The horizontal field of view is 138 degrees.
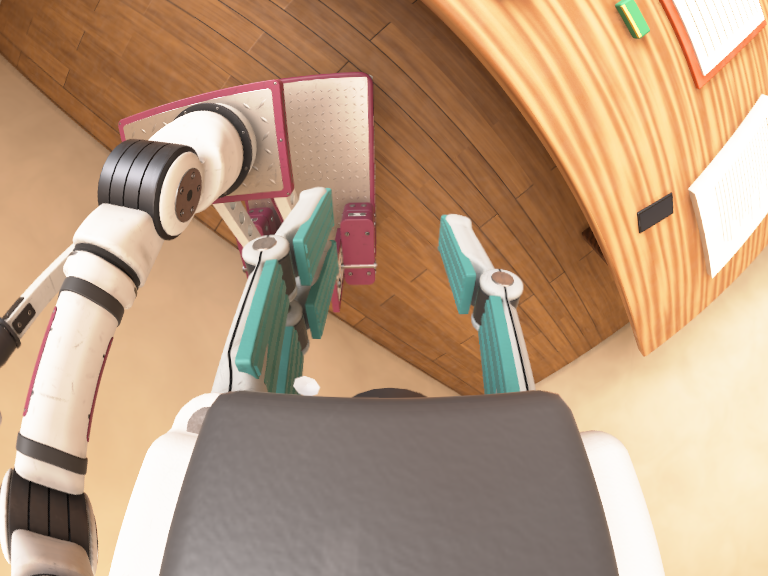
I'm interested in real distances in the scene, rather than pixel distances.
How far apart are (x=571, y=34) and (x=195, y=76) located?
4.670 ft

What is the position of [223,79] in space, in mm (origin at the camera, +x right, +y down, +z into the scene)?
(-696, -904, 1058)

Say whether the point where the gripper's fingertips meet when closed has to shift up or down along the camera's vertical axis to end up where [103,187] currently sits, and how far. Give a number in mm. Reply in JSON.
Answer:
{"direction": "up", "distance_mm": 97}

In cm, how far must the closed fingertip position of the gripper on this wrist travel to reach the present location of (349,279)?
112.4

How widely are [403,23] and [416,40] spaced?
91mm

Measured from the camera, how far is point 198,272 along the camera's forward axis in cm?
130.8

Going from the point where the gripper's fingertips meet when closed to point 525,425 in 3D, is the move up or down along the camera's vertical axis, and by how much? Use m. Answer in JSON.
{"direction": "down", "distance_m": 0.026}

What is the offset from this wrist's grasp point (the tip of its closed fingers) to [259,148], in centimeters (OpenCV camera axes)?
(-21.1, -21.9, 34.3)

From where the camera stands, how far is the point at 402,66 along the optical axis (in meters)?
1.08

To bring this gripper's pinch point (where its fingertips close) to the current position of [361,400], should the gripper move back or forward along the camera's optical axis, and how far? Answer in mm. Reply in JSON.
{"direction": "back", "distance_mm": 108}

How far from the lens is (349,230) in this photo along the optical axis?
111.5cm

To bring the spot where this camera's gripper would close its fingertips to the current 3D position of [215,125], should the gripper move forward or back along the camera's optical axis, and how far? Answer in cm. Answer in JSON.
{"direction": "forward", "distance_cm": 23.7}

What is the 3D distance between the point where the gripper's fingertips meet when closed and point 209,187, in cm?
37.2

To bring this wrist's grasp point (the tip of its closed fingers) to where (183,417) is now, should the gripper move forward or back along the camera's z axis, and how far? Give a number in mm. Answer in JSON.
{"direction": "back", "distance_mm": 87}

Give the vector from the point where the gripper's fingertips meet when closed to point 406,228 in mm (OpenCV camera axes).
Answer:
(109, -278, 1423)

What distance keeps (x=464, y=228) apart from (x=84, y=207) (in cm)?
160.3

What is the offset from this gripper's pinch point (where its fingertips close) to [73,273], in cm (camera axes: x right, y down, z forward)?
(-29.1, 0.2, 6.6)

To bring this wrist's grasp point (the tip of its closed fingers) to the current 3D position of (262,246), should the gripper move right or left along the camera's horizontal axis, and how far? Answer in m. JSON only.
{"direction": "left", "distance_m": 0.037}

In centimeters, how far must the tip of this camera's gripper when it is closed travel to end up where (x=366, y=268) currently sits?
108.9

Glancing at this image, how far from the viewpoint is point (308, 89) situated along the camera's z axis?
936 mm
